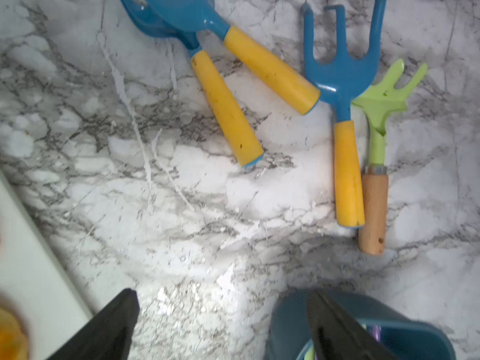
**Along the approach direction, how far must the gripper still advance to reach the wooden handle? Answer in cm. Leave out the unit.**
11.2

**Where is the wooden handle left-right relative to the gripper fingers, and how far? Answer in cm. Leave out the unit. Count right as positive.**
15.8

